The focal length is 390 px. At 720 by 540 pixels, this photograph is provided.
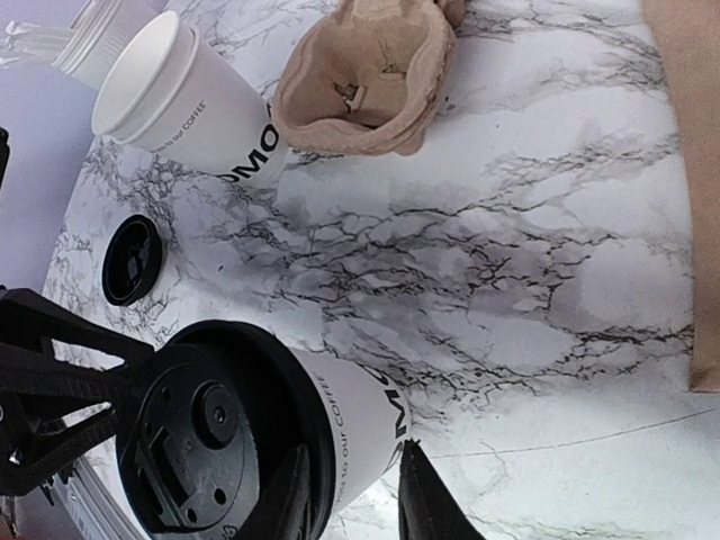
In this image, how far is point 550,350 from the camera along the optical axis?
16.6 cm

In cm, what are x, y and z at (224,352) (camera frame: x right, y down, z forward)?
(-3.8, 2.5, 10.9)

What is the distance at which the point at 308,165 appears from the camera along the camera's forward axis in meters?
0.266

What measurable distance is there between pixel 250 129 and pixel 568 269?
20.8 centimetres

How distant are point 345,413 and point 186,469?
0.055m

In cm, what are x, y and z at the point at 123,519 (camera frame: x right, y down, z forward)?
(-23.5, 26.0, 29.4)

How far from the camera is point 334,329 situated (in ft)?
0.742

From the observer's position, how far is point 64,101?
1.613 ft

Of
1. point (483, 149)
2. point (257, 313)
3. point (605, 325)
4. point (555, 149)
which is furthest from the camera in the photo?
point (257, 313)

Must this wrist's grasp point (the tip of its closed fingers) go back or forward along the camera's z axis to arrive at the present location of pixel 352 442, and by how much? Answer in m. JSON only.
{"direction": "forward", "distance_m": 0.019}

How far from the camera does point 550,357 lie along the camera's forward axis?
16.6 cm

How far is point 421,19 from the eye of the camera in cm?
18.9

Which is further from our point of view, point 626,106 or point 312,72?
point 312,72

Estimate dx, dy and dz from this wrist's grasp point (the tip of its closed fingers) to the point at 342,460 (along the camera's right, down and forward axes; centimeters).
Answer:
(-0.4, 0.5, 1.0)

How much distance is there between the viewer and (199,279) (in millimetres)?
296

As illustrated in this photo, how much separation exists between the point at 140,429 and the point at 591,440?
0.629 ft

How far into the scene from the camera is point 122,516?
0.296 m

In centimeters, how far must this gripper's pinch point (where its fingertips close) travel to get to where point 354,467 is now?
2.1

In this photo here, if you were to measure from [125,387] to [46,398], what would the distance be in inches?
2.75

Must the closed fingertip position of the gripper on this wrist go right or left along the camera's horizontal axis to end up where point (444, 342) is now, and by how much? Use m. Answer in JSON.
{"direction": "right", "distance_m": 0.047}

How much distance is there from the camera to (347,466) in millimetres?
106

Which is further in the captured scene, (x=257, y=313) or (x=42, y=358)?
(x=257, y=313)

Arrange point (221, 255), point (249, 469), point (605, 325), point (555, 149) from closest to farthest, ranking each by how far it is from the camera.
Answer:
point (249, 469) < point (605, 325) < point (555, 149) < point (221, 255)

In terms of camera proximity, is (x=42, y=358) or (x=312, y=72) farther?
(x=312, y=72)

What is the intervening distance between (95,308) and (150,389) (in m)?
0.355

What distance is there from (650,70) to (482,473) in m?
0.246

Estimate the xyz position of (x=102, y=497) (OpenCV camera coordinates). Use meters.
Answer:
(-0.276, 0.257, 0.318)
